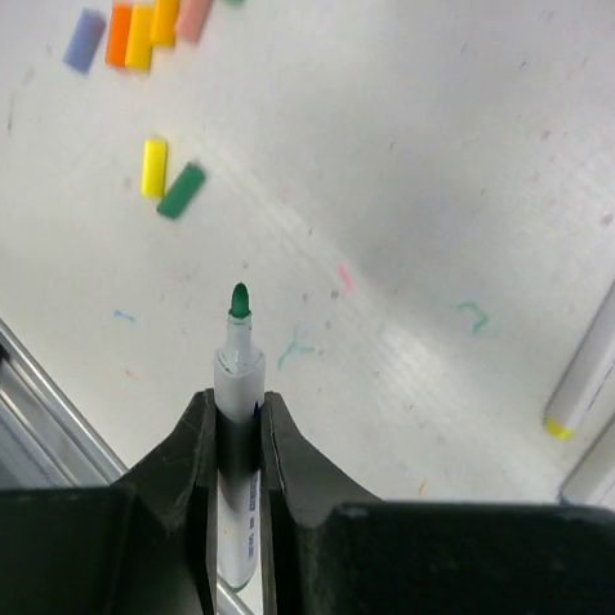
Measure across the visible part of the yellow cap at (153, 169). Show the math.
Real span ≈ 3.2 cm
Opposite edges: (152, 198), (155, 138)
Span in pixels = √((155 − 152)² + (198 − 138)²) = 60 px
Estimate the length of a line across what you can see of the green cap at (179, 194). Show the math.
Real span ≈ 3.3 cm
Opposite edges: (165, 216), (200, 165)
Span in pixels = √((200 − 165)² + (216 − 165)²) = 62 px
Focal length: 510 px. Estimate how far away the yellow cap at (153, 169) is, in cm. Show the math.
Depth = focal length × real span / span in pixels = 510 × 3.2 / 60 = 27.2 cm
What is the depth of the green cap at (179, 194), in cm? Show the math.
Depth = focal length × real span / span in pixels = 510 × 3.3 / 62 = 27.1 cm
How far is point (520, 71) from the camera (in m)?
0.202
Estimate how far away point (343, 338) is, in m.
0.258
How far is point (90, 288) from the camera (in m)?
0.320
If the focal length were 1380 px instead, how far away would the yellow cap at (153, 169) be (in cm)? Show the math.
Depth = focal length × real span / span in pixels = 1380 × 3.2 / 60 = 73.6 cm
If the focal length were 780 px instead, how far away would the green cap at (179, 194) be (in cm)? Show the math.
Depth = focal length × real span / span in pixels = 780 × 3.3 / 62 = 41.5 cm
